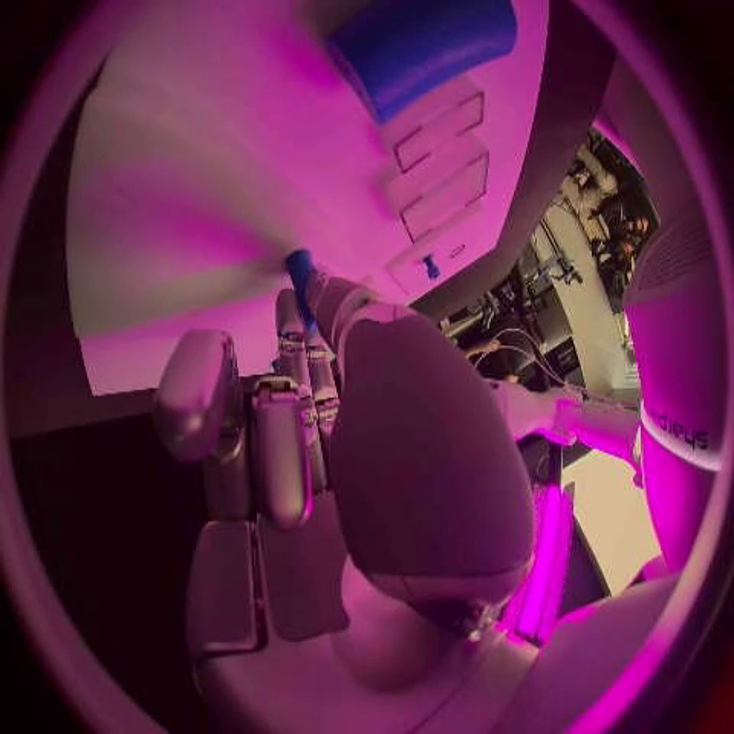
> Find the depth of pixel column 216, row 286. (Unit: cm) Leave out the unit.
10.7
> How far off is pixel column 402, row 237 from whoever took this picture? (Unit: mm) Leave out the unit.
163
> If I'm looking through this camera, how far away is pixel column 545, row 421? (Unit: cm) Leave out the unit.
35.3
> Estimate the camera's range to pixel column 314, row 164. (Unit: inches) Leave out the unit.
3.1
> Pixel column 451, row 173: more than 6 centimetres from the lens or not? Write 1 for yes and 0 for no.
1
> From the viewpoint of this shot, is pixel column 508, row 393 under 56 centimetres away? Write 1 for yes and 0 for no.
1
